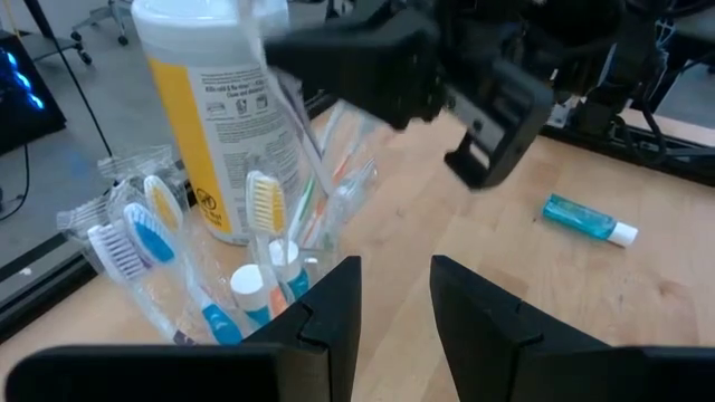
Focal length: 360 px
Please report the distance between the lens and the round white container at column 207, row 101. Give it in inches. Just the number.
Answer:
9.9
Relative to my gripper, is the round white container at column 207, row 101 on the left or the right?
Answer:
left
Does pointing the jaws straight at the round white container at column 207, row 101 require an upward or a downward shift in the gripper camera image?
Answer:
up
